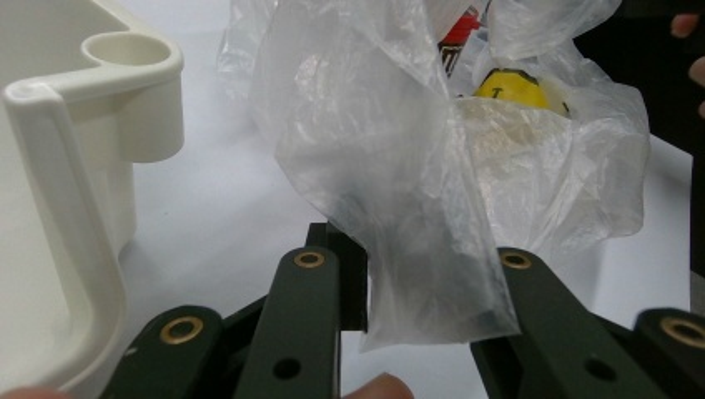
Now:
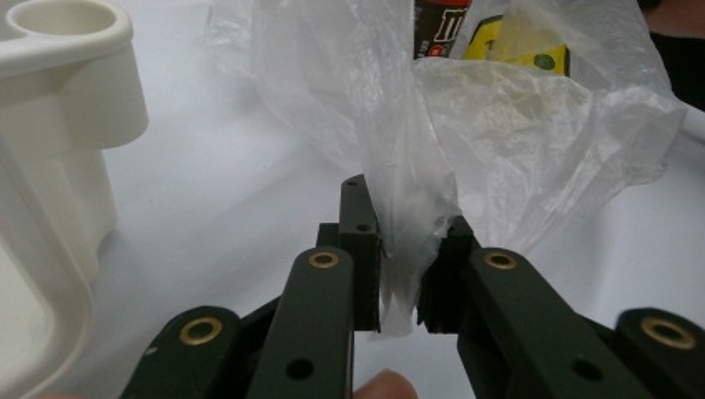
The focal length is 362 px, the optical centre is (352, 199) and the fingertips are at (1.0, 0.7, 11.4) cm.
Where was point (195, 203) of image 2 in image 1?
[207, 217]
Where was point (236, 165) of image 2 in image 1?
[244, 182]
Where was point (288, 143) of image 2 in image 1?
[292, 163]
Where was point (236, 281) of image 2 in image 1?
[246, 291]
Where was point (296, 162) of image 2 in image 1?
[300, 181]
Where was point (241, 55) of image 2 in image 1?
[248, 83]
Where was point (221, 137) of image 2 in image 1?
[230, 156]
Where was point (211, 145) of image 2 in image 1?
[221, 163]
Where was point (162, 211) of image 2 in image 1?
[176, 224]
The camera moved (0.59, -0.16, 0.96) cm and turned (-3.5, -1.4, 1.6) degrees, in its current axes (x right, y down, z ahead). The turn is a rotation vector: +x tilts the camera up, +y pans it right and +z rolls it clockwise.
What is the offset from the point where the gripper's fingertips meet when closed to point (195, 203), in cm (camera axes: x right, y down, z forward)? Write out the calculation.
In image 1: (207, 217)
Lens distortion: small
Corrected for the turn = (207, 217) rotated by (3.5, 1.4, -1.6) degrees = (218, 199)
Disparity in x = 218 - 195 = 23 px
Pixels from centre = 218 - 352 = -134 px
Depth = (focal length × move right - pixels from centre × move ahead) / disparity = (362 × 0.59 - (-134) × 0.96) / 23 = (213.58 - (-128.64)) / 23 = 342.22 / 23 = 14.9 cm
Right of the camera = (x - centre x) × depth / focal length = (195 - 352) × 14.9 / 362 = -6.5 cm
Down from the camera = (y - centre y) × depth / focal length = (203 - 199) × 14.9 / 362 = 0.2 cm
From the fingertips = (right, down, depth) - fingertips = (-6.5, 0.2, 14.9) - (1.0, 0.7, 11.4) = (-7.5, -0.5, 3.5) cm
Between the fingers? no
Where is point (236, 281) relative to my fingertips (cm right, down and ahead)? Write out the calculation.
In image 1: (246, 291)
Lens distortion: small
Corrected for the turn = (246, 291) rotated by (3.5, 1.4, -1.6) degrees = (259, 270)
Disparity in x = 259 - 236 = 23 px
Pixels from centre = 259 - 352 = -93 px
Depth = (focal length × move right - pixels from centre × move ahead) / disparity = (362 × 0.59 - (-93) × 0.96) / 23 = (213.58 - (-89.28)) / 23 = 302.86 / 23 = 13.2 cm
Right of the camera = (x - centre x) × depth / focal length = (236 - 352) × 13.2 / 362 = -4.2 cm
Down from the camera = (y - centre y) × depth / focal length = (281 - 199) × 13.2 / 362 = 3.0 cm
From the fingertips = (right, down, depth) - fingertips = (-4.2, 3.0, 13.2) - (1.0, 0.7, 11.4) = (-5.2, 2.3, 1.8) cm
Between the fingers? no
